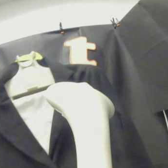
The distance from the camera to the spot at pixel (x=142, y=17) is 810mm.
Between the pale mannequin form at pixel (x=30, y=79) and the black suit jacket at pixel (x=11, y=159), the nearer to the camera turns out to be the black suit jacket.
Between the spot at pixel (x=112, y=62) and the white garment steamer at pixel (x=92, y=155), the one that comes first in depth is the white garment steamer at pixel (x=92, y=155).
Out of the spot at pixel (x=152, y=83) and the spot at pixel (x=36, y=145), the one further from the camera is the spot at pixel (x=152, y=83).
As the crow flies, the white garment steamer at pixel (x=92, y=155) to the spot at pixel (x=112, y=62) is 1009mm.
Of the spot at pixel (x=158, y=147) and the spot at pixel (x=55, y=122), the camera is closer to the spot at pixel (x=55, y=122).
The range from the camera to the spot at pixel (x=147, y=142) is 836mm.
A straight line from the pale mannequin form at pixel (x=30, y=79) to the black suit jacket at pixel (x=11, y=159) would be 231mm long.
